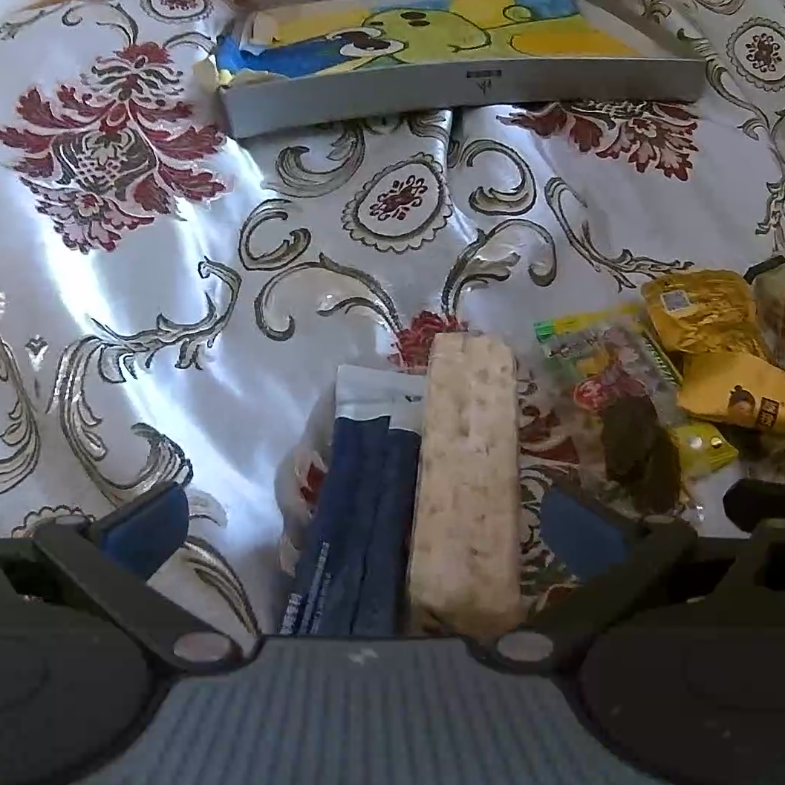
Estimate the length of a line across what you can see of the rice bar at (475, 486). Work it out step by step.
True size ≈ 3.4 cm
Edge pixels: (418, 488), (517, 485)
Apparent size = √((517 − 418)² + (488 − 485)²) = 99 px
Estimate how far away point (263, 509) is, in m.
0.192
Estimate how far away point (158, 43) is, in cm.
34.7
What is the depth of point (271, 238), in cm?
30.5
